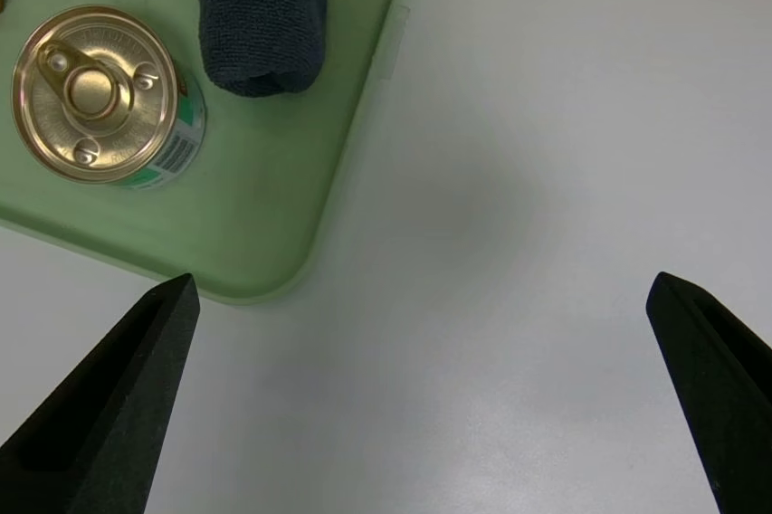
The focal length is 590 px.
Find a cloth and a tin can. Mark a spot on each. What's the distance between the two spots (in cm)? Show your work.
Cloth: at (262, 23), depth ≈ 20.0 cm
Tin can: at (106, 98), depth ≈ 22.0 cm
Gap across the image ≈ 6.5 cm
Depth gap = 22.0 − 20.0 = 2.0 cm
Total distance = √(gap across the image² + depth gap²) = √(6.5² + 2.0²) = 6.8 cm
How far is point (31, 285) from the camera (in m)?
0.27
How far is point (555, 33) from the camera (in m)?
0.24
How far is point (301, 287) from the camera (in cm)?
25.5
